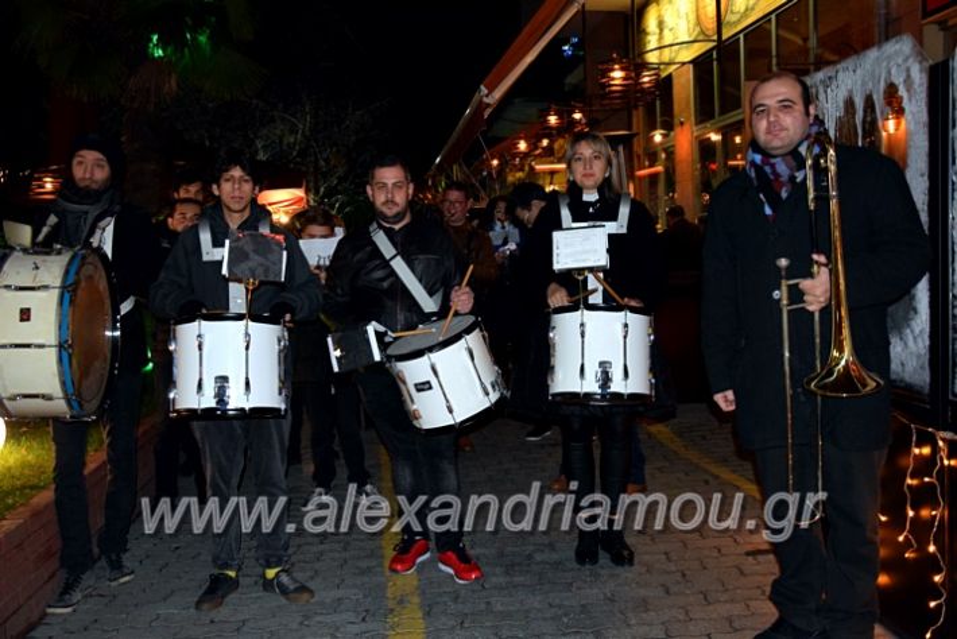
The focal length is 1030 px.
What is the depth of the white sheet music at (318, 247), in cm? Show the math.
Edges: (300, 248), (343, 235)
Real span: about 32.3 cm
Apparent span = sqrt((343 - 300)^2 + (248 - 235)^2) = 45 px
Distance from the camera = focal length * real span / apparent span = 1030 * 32.3 / 45 = 739.3 cm
